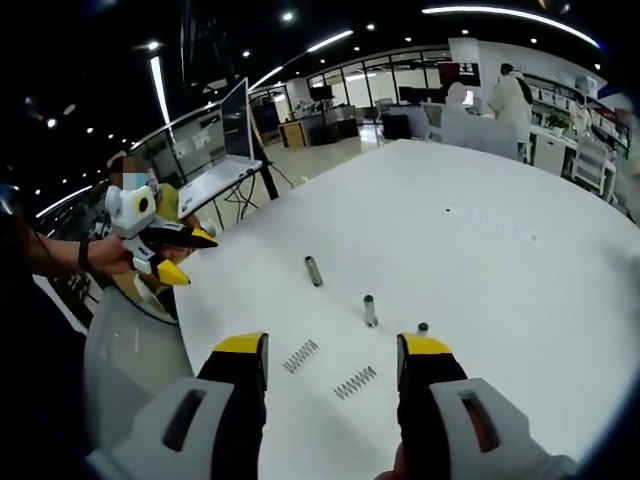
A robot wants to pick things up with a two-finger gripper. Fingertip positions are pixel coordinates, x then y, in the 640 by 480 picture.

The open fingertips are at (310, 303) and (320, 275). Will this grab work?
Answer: No

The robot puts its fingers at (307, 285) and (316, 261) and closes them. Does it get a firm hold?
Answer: Yes

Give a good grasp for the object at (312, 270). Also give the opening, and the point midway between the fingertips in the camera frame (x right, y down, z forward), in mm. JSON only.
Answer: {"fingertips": [[309, 285], [316, 261]], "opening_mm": 53, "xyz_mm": [-25, 45, 333]}

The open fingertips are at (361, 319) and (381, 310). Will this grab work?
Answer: Yes

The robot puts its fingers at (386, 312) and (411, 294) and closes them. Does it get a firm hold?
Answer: No

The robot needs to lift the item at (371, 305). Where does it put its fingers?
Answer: [[355, 321], [384, 305]]

